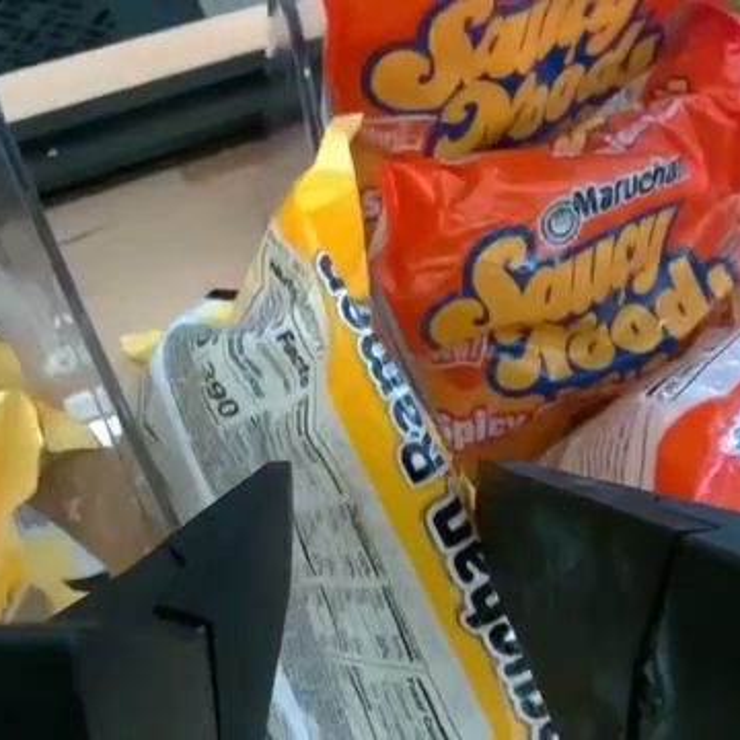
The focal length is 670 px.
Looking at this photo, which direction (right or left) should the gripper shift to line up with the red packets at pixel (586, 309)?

right

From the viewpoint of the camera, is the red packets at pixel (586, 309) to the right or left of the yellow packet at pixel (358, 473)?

right

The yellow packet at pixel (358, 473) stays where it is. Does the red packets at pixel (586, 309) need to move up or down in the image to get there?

down

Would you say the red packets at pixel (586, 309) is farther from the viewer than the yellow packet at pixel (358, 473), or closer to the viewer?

farther

